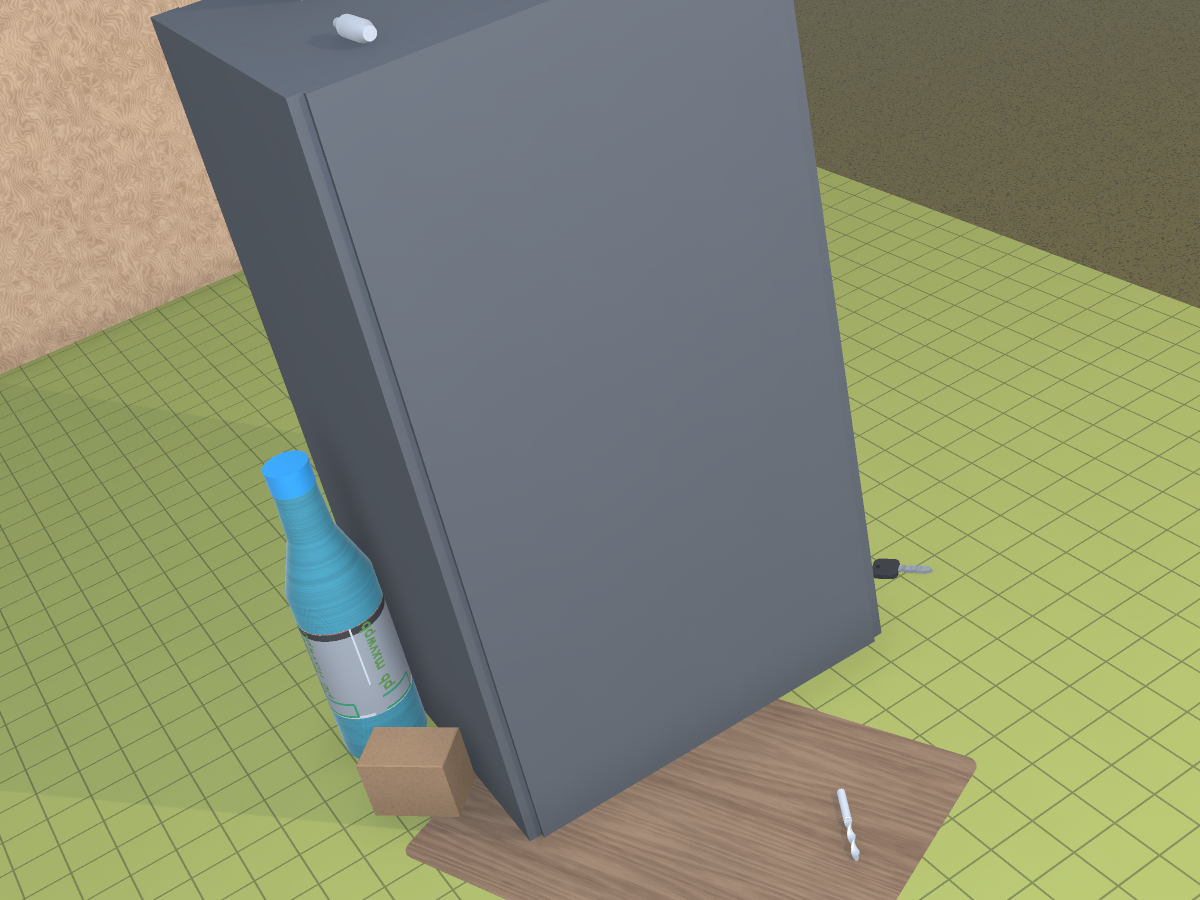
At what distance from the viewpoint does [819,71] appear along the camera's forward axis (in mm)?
3671

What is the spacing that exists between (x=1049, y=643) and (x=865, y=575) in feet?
0.427

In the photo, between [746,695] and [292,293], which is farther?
[746,695]

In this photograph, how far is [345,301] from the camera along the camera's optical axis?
0.791m

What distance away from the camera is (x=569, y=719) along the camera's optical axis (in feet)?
3.146

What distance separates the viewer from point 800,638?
1.037m

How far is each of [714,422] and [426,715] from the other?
0.335 metres

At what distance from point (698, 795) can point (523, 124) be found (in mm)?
447

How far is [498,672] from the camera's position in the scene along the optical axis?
0.915 meters

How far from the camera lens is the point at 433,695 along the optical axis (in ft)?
3.466

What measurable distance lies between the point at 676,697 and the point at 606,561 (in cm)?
12.7

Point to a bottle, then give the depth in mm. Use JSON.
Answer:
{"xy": [340, 611], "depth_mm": 1010}

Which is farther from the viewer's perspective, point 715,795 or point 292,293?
point 715,795

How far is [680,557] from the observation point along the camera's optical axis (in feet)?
3.128

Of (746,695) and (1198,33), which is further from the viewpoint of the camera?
(1198,33)

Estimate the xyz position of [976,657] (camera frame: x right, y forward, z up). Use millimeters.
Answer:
(252, 1043, -139)

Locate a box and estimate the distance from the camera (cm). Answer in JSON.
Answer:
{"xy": [416, 771], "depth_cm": 100.0}

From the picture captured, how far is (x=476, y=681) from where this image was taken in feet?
3.008

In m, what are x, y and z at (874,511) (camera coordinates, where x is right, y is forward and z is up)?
(0.211, 1.200, -0.047)
